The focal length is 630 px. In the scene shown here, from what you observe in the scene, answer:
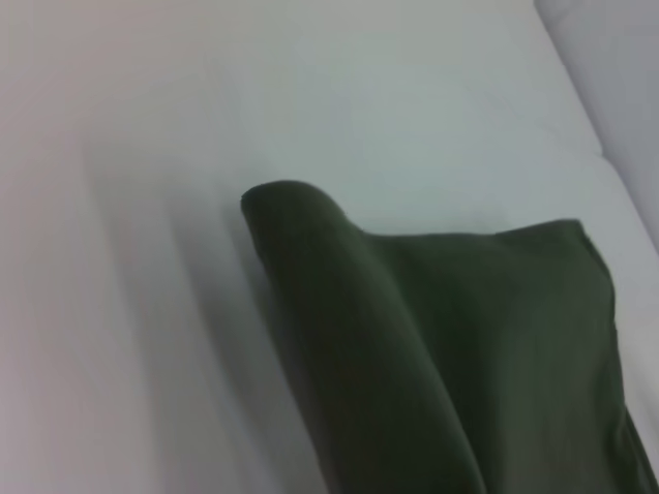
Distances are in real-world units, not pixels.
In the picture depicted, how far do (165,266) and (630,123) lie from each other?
71.5cm

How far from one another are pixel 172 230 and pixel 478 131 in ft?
1.090

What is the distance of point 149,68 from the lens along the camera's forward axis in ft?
0.834

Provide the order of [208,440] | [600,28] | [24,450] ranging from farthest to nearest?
[600,28] → [208,440] → [24,450]

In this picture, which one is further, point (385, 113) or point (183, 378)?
point (385, 113)

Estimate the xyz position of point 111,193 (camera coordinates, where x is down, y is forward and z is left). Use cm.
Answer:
(-1.8, 21.2, 7.3)

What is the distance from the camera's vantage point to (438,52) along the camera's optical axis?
51.2cm

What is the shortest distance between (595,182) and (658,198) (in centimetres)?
12.2

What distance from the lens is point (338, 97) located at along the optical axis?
1.173 ft

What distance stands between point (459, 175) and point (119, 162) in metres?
0.265

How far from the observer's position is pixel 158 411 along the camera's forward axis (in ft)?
0.617

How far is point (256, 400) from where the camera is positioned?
0.217 metres

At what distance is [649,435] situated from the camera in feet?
1.508

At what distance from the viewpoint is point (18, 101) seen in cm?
20.3

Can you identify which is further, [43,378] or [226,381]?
[226,381]

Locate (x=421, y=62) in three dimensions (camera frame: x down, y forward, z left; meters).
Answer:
(-0.138, 0.474, -0.069)

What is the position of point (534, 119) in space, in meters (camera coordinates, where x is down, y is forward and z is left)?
(-0.125, 0.625, -0.201)

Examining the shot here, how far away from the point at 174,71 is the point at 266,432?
0.152 meters

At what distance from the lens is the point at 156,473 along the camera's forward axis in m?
0.179

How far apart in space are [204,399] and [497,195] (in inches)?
12.54

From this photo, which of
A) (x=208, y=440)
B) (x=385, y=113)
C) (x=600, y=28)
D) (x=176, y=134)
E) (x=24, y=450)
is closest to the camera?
(x=24, y=450)

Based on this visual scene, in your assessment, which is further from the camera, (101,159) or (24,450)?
(101,159)

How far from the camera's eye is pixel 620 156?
2.555 feet
